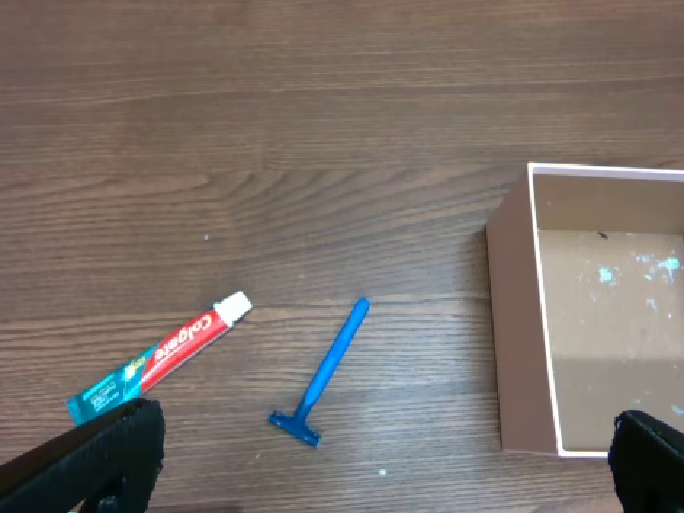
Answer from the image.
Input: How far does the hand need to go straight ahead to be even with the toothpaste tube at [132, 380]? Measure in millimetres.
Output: 193mm
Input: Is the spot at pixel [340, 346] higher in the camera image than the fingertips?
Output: yes
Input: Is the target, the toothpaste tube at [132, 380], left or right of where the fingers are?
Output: left
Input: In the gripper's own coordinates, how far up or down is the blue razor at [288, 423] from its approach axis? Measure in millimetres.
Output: down 184mm
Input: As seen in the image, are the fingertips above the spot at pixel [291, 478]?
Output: yes
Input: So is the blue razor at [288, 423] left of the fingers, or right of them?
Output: left
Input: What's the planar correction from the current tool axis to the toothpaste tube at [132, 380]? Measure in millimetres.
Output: left 181mm, then down 154mm
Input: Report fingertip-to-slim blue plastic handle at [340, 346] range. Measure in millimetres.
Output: 265mm
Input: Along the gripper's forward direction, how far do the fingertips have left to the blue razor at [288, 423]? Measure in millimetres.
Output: 183mm
